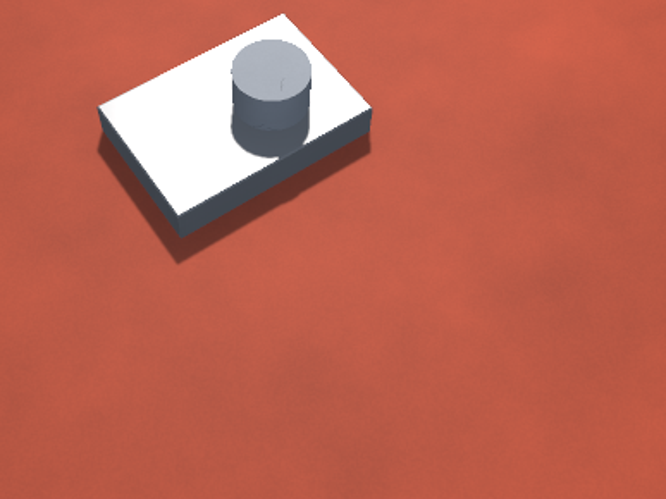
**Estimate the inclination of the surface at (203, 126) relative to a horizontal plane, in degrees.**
0 degrees

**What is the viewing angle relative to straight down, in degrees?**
30 degrees

